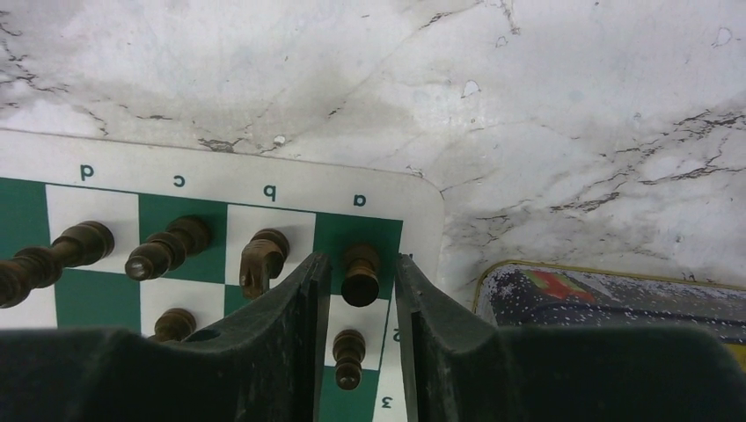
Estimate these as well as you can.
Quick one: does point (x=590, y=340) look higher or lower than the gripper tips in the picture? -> In the picture, point (x=590, y=340) appears lower than the gripper tips.
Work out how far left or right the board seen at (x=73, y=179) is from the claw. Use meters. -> From here, 0.119 m left.
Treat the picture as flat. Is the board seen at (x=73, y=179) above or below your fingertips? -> In the picture, the board seen at (x=73, y=179) is above the fingertips.
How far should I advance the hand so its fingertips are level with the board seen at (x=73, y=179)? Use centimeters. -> 2.9 cm in the pointing direction.
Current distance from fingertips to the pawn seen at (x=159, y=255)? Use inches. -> About 2.8 in from the pawn seen at (x=159, y=255).
